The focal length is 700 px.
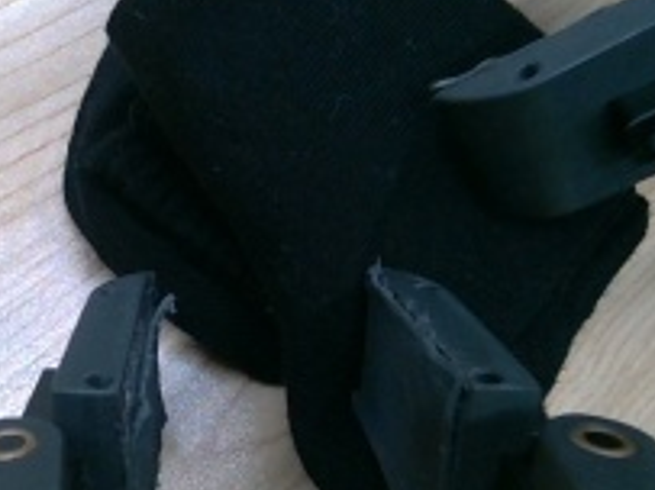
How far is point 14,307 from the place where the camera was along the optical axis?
0.391 ft

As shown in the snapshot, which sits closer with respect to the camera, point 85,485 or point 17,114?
point 85,485

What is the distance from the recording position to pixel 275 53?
9.7cm

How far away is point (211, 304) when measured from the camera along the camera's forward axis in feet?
0.356

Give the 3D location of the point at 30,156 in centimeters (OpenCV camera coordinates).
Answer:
(-5.9, -1.8, 13.4)

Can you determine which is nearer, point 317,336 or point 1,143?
point 317,336

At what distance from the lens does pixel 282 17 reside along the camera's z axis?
0.098 m

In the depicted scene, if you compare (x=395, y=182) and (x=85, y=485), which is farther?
(x=395, y=182)

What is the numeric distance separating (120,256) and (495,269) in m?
0.057

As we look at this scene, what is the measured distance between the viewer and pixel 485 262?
0.107 metres

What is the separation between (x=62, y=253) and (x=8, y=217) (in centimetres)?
1.3

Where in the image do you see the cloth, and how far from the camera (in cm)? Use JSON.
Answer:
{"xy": [314, 111], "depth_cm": 9.8}

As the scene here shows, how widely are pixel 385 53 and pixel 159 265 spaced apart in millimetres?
45

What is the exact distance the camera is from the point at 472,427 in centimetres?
7.0

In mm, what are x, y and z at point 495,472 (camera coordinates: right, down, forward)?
(16, 22, 71)

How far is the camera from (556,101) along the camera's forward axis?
0.094m

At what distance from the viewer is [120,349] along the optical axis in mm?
74
